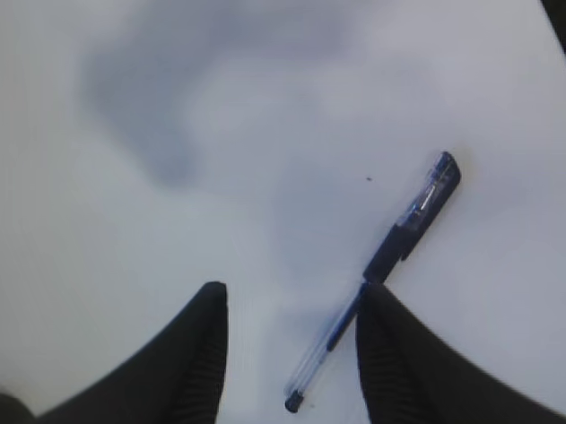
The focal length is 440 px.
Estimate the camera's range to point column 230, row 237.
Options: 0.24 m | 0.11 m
0.24 m
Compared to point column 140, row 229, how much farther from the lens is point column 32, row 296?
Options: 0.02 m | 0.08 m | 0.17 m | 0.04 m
0.04 m
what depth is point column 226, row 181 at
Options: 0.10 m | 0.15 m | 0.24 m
0.24 m
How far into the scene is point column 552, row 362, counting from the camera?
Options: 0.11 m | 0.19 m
0.19 m
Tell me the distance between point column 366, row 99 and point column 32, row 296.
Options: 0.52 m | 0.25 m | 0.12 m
0.25 m
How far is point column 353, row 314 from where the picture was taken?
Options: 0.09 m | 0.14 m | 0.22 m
0.22 m
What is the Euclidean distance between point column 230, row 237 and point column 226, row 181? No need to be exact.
0.03 m.
